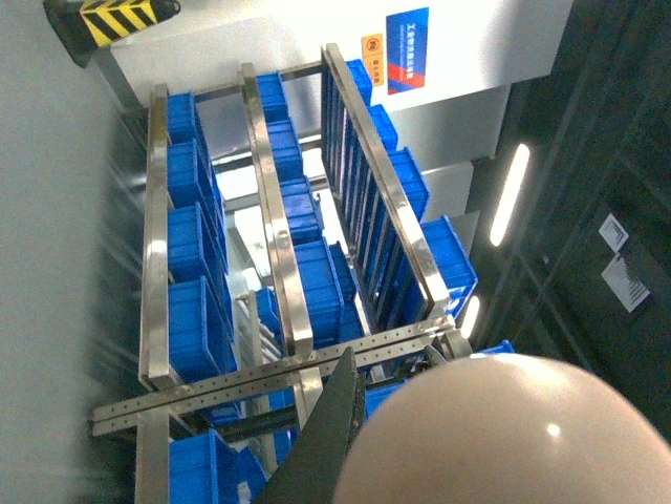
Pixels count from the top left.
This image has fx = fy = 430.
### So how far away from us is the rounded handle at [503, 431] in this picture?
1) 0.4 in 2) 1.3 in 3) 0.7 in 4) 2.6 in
4)

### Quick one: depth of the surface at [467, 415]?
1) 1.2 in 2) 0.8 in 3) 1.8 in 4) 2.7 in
4)

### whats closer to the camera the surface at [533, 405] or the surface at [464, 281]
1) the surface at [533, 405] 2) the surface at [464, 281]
1)

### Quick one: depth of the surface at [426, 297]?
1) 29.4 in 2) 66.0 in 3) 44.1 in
2)

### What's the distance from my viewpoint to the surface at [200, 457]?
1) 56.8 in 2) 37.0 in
1)

